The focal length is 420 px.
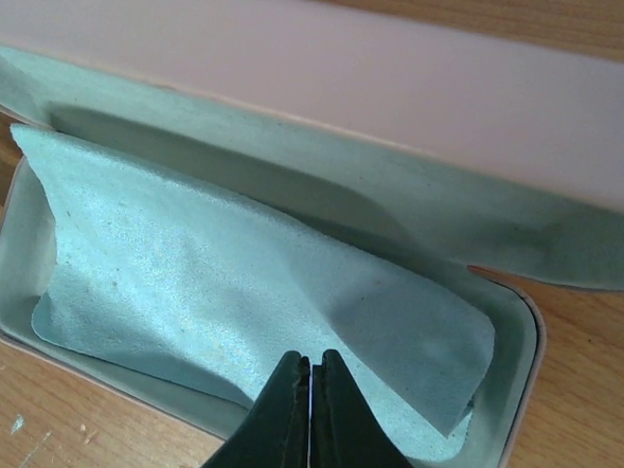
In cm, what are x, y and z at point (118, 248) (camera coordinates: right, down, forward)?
(-6.1, 0.4, 12.8)

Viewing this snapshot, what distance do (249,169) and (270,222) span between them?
1.8 cm

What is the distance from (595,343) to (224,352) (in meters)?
0.10

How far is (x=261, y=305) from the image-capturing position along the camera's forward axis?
0.394 ft

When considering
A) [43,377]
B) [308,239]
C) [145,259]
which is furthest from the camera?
[43,377]

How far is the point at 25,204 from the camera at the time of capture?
0.437 feet

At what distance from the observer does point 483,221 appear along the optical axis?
0.09 metres

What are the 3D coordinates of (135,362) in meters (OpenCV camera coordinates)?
(-0.057, 0.041, 0.133)

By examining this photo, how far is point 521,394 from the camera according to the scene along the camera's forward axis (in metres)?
0.10

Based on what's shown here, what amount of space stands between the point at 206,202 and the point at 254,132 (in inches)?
0.89

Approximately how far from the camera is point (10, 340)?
13.4 centimetres

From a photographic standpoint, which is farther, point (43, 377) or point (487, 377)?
point (43, 377)

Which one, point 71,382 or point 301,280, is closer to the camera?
point 301,280

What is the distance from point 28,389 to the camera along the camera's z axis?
0.491 feet

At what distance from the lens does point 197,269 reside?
122 mm

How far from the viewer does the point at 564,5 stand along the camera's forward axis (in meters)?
0.11

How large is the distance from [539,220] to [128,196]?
0.344 feet
